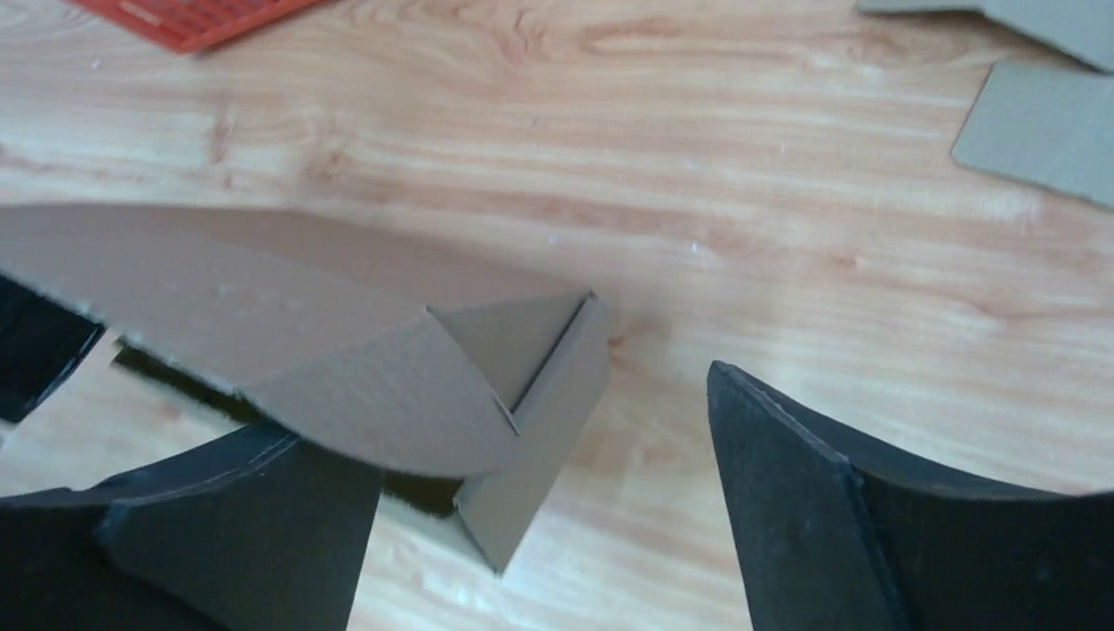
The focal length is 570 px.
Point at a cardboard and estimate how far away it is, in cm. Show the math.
Pixel: (1034, 137)
Endpoints: (1032, 182), (1063, 70)
Apparent span = sqrt((1063 - 1032)^2 + (182 - 70)^2) = 116 px
Actual span ≈ 4.6 cm
Distance from the camera = focal length * actual span / apparent span = 570 * 4.6 / 116 = 22.6 cm
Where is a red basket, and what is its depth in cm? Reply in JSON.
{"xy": [187, 25], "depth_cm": 33.7}
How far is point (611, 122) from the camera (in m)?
0.282
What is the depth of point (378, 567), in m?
0.279
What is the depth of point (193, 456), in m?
0.087
